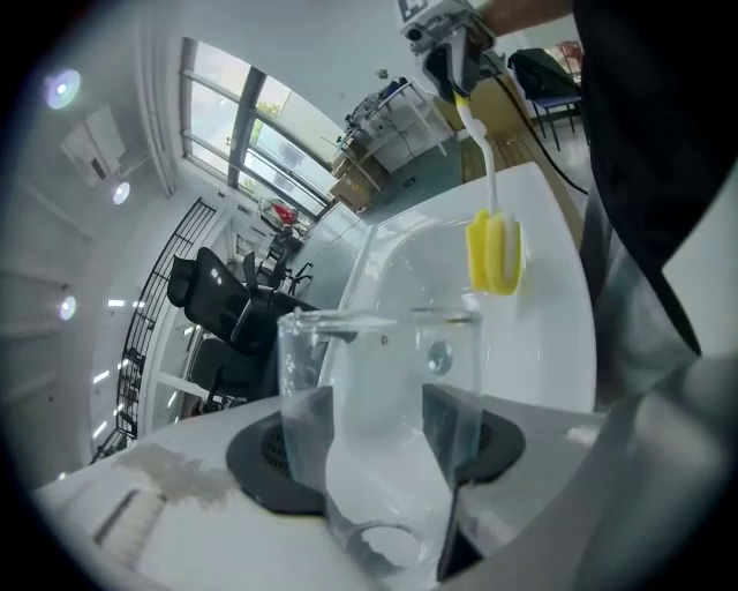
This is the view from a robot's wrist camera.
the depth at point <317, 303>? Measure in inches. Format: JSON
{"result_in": 70.5}
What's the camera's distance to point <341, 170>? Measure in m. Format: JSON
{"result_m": 1.862}
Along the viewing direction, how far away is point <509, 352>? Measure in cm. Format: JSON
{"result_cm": 17.0}
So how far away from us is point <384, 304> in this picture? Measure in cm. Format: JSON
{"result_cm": 31.5}
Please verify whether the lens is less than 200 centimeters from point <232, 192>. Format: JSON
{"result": false}
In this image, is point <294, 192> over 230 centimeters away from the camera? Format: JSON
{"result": true}
